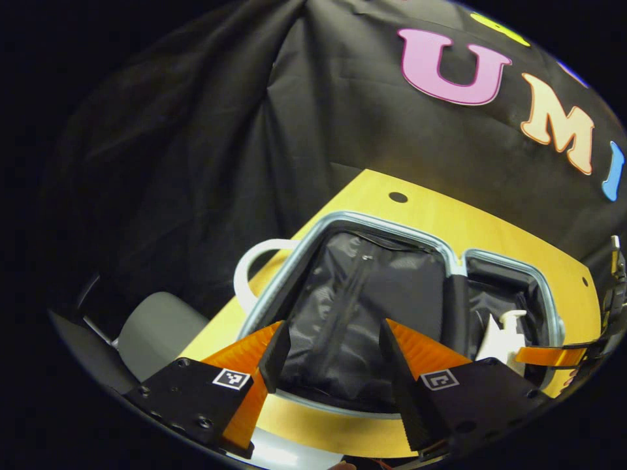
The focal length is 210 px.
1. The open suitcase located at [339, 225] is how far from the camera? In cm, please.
35.0 cm
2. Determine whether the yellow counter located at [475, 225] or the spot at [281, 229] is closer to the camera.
The yellow counter located at [475, 225]
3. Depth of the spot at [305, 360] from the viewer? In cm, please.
18.9 cm
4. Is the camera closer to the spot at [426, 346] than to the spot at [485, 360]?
No
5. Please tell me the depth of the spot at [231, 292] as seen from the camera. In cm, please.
85.7 cm
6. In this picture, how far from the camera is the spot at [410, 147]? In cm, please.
54.3 cm
